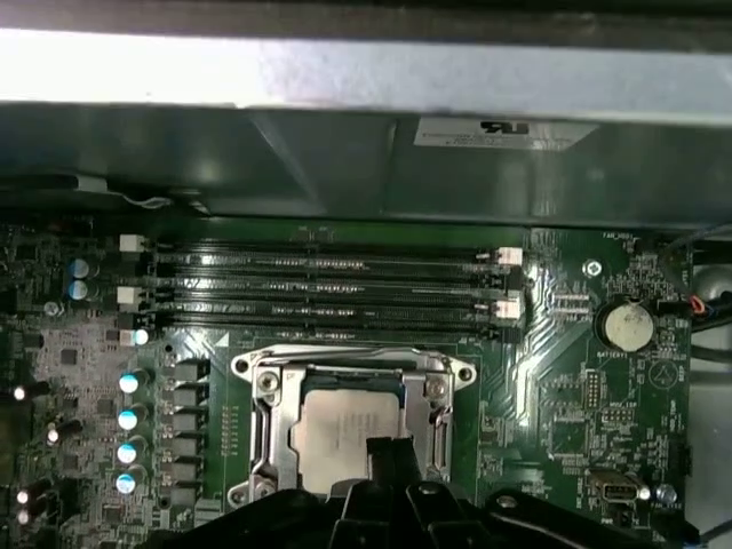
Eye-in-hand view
Assess if the coin battery at column 628, row 326 is at a larger distance from the camera than pixel column 324, row 511. Yes or no?
Answer:
yes
Pixel column 169, row 341 — depth? Reply in plain English.
Answer:
I'd say 7.6 in.
How far off is the cpu at column 328, row 437 from whoever took this picture? Reply in plain English.
Answer:
It's 7.2 in away.
what depth is pixel column 87, row 463 at
Reply in plain English.
Answer:
Pixel column 87, row 463 sits about 7.6 in away.
